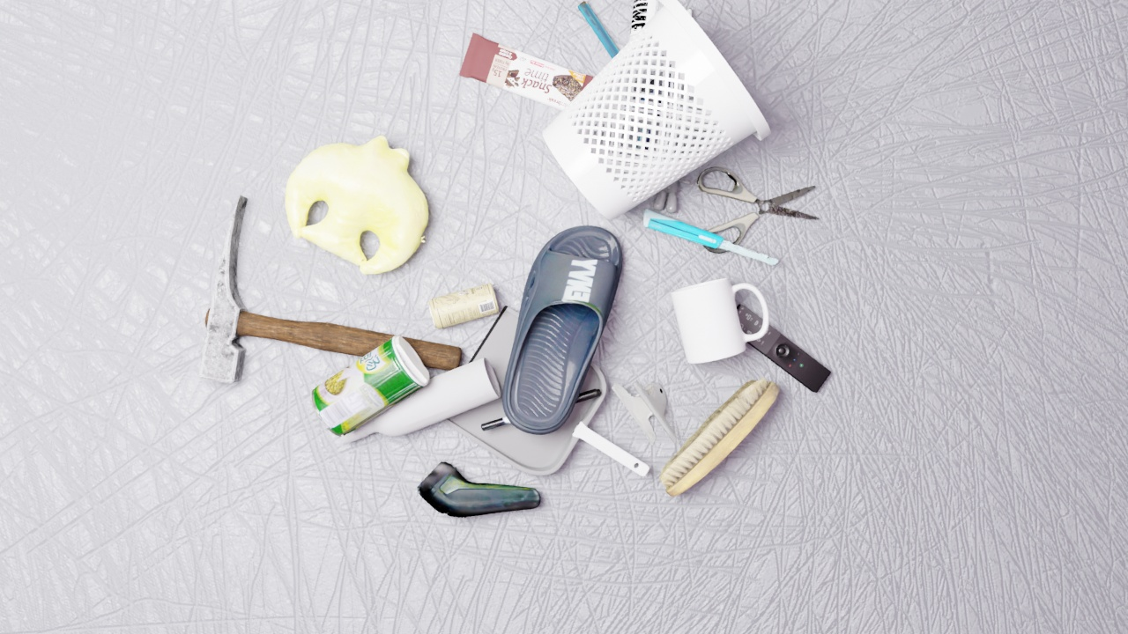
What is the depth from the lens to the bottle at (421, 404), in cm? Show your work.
Edge pixels: (339, 439), (496, 375)
Real size parallel to the image plane: about 20.2 cm
Apparent size = sqrt((496 - 339)^2 + (439 - 375)^2) = 170 px
Focal length: about 810 px
Distance from the camera = focal length * real size / apparent size = 810 * 20.2 / 170 = 96.2 cm
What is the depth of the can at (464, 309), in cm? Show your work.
Edge pixels: (430, 315), (497, 297)
Real size parallel to the image plane: about 8.4 cm
Apparent size = sqrt((497 - 430)^2 + (315 - 297)^2) = 69 px
Distance from the camera = focal length * real size / apparent size = 810 * 8.4 / 69 = 98.6 cm
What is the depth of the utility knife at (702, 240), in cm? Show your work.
Edge pixels: (643, 217), (778, 262)
Real size parallel to the image plane: about 17.9 cm
Apparent size = sqrt((778 - 643)^2 + (262 - 217)^2) = 142 px
Distance from the camera = focal length * real size / apparent size = 810 * 17.9 / 142 = 102.1 cm
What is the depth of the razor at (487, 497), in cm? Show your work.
Edge pixels: (428, 474), (537, 507)
Real size parallel to the image plane: about 14.0 cm
Apparent size = sqrt((537 - 428)^2 + (507 - 474)^2) = 114 px
Distance from the camera = focal length * real size / apparent size = 810 * 14.0 / 114 = 99.5 cm
